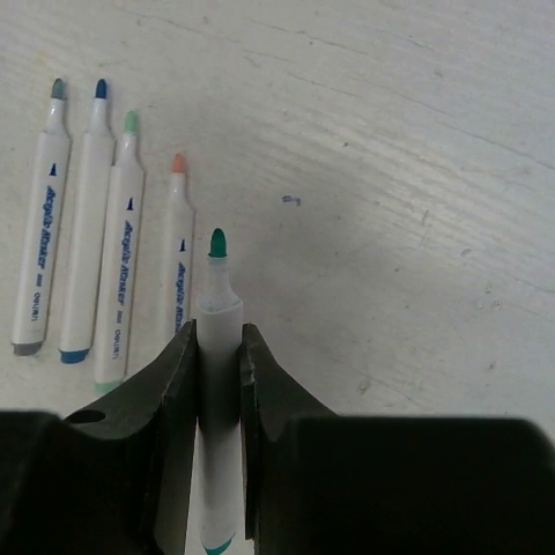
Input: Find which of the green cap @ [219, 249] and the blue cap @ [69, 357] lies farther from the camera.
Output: the blue cap
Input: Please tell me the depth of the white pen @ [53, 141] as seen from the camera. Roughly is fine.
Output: about 17 centimetres
